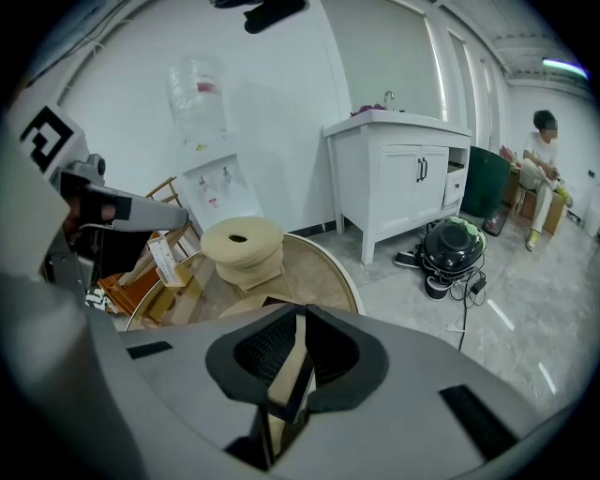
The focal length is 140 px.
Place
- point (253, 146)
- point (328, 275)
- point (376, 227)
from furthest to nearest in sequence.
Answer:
point (253, 146) → point (376, 227) → point (328, 275)

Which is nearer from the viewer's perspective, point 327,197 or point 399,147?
point 399,147

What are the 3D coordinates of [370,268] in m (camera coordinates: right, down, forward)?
(0.415, 0.188, 0.802)

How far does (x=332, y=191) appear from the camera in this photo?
3.475 feet

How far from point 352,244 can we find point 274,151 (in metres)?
0.850

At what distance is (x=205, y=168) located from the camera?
49.5cm

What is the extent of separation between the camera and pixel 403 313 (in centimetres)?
54.3

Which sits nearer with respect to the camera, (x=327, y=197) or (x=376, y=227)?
(x=376, y=227)

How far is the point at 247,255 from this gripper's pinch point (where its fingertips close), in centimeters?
16.2

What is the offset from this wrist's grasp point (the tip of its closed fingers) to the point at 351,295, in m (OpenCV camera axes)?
(0.089, 0.044, 0.115)

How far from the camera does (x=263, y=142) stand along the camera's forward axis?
0.816 meters

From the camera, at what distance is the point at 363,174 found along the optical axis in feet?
2.035

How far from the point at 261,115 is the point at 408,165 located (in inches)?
35.68

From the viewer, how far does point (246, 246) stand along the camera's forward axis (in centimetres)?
26.2

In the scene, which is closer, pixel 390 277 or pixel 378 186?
pixel 378 186

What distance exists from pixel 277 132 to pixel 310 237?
32.24 inches

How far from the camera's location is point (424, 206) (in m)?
0.708

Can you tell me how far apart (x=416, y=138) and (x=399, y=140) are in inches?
4.83

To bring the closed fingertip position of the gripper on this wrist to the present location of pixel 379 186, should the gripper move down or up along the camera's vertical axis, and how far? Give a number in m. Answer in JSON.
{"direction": "up", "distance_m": 0.289}

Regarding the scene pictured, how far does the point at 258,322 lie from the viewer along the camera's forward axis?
77 mm

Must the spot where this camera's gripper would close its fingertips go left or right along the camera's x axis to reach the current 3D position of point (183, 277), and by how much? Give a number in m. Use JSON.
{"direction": "left", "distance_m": 0.320}

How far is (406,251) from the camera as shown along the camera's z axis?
83.2cm

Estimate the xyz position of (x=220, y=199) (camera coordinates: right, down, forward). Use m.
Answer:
(-0.372, -0.176, 0.592)

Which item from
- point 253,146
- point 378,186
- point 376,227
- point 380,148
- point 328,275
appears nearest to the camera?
point 328,275

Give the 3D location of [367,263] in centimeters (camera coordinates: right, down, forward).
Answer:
(40.6, 16.3, 82.6)

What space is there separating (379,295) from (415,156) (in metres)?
0.735

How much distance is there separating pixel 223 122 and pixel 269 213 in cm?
66.6
